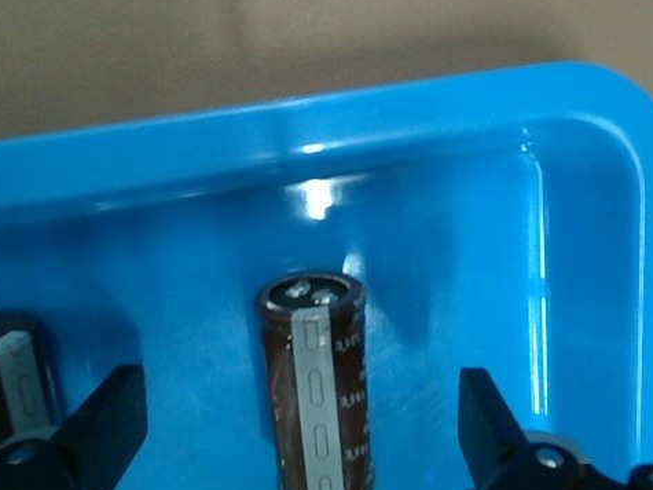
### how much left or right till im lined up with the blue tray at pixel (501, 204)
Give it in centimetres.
Estimate: 6.1 centimetres to the right.

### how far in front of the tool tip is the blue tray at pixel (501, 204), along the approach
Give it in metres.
About 0.005 metres.

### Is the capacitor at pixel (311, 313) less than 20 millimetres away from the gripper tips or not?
no

